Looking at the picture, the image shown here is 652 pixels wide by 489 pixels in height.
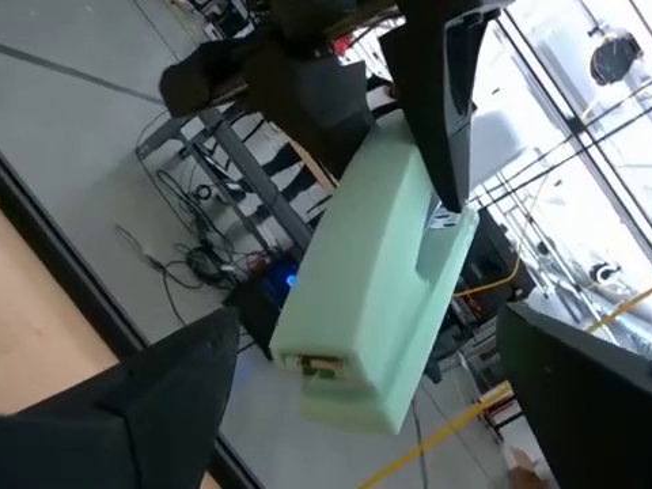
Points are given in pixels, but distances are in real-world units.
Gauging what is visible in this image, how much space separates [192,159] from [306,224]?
3.167 ft

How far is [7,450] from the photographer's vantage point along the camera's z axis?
1.54 inches

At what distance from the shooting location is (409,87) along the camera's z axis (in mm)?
141

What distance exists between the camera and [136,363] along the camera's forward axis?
0.238ft

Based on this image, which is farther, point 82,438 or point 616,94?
point 616,94

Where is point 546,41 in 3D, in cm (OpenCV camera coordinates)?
(174.2, -160.3, 344.2)

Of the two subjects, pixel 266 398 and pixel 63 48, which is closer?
pixel 266 398

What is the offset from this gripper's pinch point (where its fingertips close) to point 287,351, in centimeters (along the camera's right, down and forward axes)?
(-2.1, 1.0, 0.9)

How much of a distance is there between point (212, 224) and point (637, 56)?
3.41 metres

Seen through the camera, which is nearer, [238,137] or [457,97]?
[457,97]

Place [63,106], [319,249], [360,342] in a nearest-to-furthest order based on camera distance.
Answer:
[360,342]
[319,249]
[63,106]

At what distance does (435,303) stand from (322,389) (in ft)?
0.17

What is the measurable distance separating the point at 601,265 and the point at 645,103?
4.465 feet

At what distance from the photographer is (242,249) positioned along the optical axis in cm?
283.8

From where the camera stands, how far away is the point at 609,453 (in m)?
0.07

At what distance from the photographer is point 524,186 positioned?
378.2cm

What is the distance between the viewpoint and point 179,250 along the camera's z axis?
93.14 inches

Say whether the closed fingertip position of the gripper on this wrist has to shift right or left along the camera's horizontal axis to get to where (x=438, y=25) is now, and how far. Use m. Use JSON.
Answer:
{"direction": "right", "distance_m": 0.023}

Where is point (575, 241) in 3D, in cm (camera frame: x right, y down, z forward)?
(220.1, -2.9, 385.2)

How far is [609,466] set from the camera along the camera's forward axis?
0.07m

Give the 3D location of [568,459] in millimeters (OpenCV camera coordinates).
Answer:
(44, 39, 79)

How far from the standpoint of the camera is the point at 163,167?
280.5 centimetres

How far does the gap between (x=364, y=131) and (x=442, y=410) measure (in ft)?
14.57

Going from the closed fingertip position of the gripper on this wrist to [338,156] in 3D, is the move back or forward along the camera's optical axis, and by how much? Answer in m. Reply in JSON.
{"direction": "forward", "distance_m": 0.065}

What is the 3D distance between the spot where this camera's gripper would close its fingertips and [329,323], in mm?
11

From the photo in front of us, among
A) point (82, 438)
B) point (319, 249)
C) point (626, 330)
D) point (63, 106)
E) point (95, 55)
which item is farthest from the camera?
point (626, 330)

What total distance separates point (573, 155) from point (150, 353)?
4206mm
